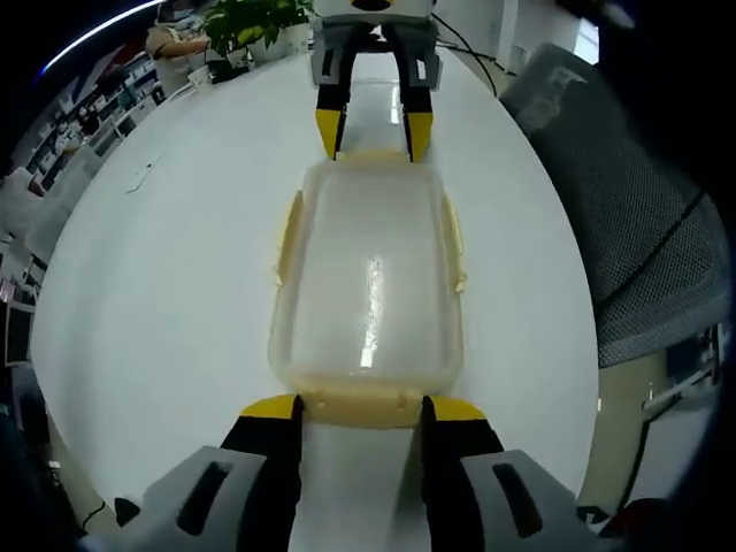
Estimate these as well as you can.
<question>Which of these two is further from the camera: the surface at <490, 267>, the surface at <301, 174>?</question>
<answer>surface at <301, 174></answer>
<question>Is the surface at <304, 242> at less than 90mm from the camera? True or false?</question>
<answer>false</answer>
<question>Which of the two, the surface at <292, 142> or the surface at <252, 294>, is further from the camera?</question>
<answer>surface at <292, 142></answer>
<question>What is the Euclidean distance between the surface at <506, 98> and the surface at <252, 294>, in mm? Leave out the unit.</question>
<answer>471</answer>
